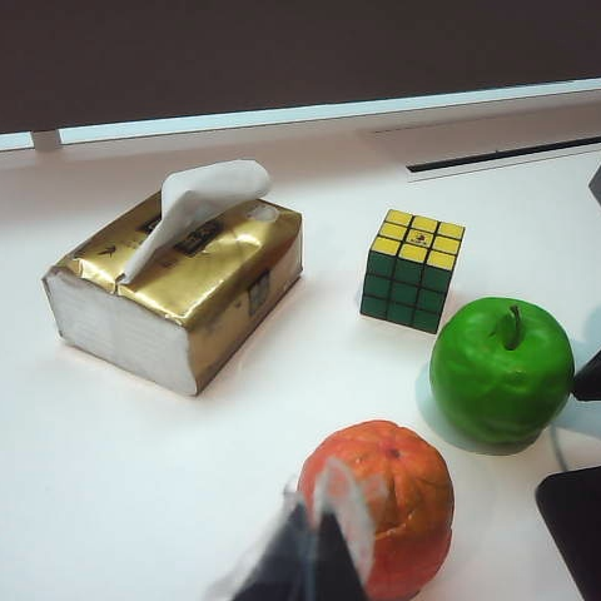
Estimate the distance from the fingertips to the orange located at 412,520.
I'd put it at 144 mm.

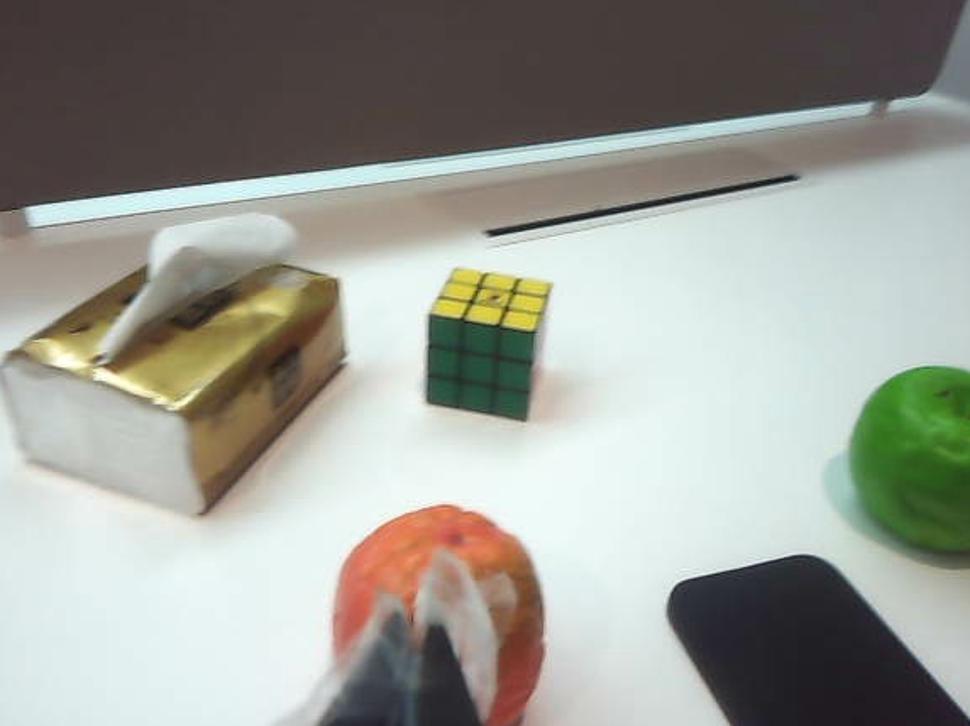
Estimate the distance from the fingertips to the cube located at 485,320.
I'd put it at 297 mm.

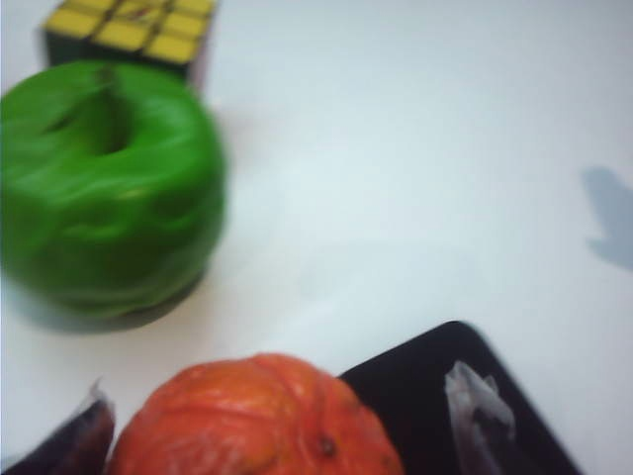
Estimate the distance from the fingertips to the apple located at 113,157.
I'd put it at 86 mm.

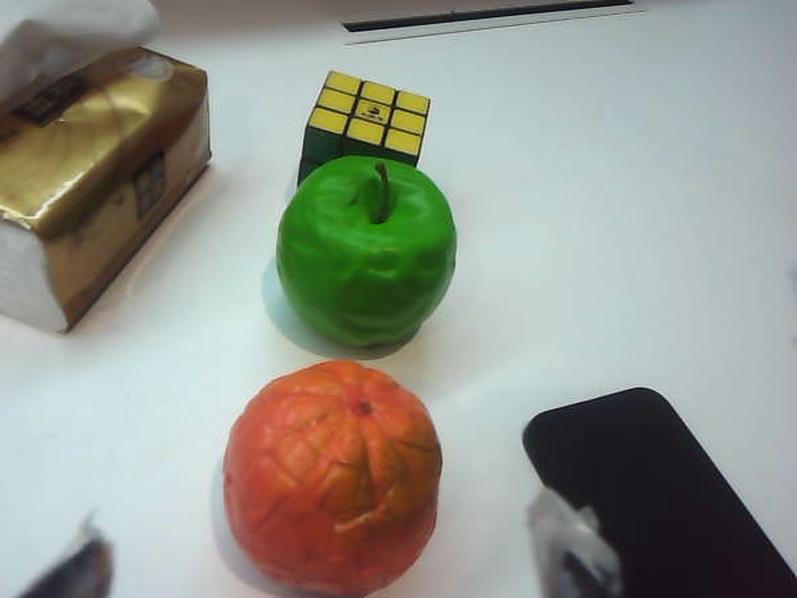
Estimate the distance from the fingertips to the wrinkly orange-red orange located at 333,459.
I'd put it at 74 mm.

